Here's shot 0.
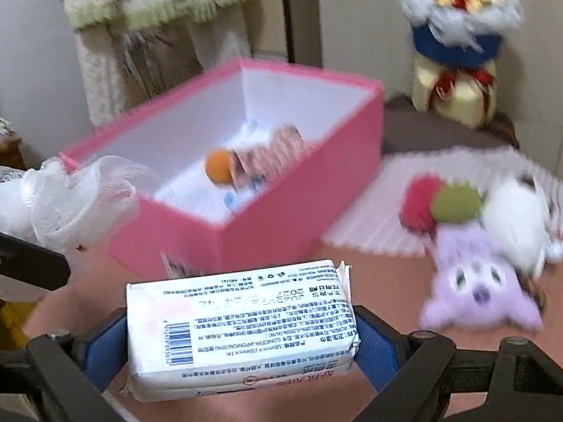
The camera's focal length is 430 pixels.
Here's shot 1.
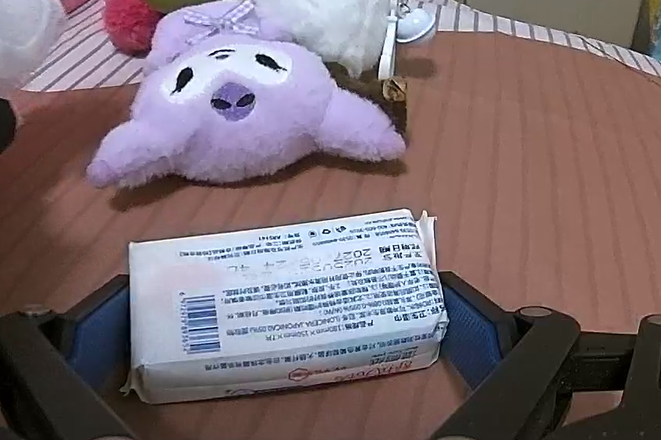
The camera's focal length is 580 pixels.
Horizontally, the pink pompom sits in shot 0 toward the right.
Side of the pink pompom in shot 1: left.
